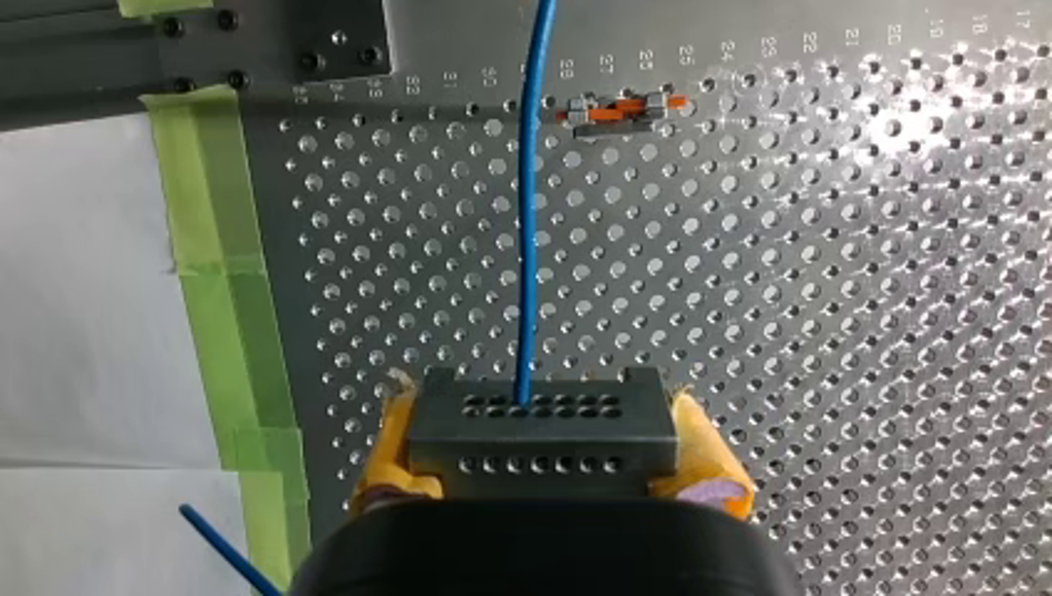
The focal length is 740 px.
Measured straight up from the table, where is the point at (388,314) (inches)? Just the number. 0.0
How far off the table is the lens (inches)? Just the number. 15.8
